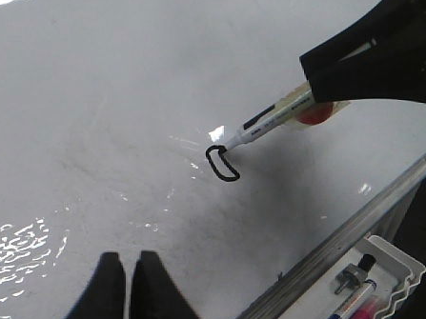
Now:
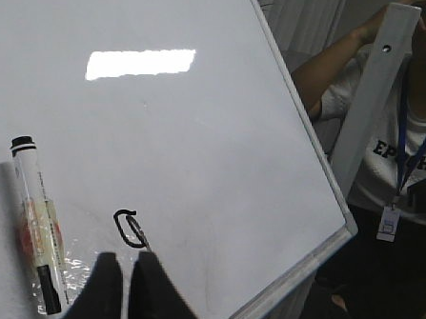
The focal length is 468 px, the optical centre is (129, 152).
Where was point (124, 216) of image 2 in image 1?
[216, 151]
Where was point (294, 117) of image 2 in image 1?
hidden
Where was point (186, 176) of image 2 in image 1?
[279, 98]
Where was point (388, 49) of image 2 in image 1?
out of view
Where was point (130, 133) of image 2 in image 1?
[215, 63]
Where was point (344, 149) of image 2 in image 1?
out of view
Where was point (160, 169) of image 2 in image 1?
[250, 96]
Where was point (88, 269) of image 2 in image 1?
[185, 208]
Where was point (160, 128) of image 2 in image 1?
[248, 49]
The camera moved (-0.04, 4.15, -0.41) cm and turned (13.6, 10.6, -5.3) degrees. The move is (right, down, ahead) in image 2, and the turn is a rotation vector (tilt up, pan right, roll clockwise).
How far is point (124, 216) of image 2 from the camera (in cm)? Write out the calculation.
Match in image 1: (216, 151)
Lens distortion: small
Corrected for the turn = (216, 151) rotated by (-13.6, -10.6, 5.3) degrees = (124, 268)
Disparity in y = 268 - 216 = 52 px
Pixels from centre = 268 - 152 = 116 px
Depth = (focal length · move down - pixels from centre · move ahead) / disparity = (468 · 4.15 - 116 · (-0.41)) / 52 = (1942.2 - (-47.56)) / 52 = 1989.76 / 52 = 38.3 cm
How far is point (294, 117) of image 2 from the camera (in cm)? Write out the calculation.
Match in image 1: hidden, so can't triangulate
Depth by eye ≈ 66.2 cm
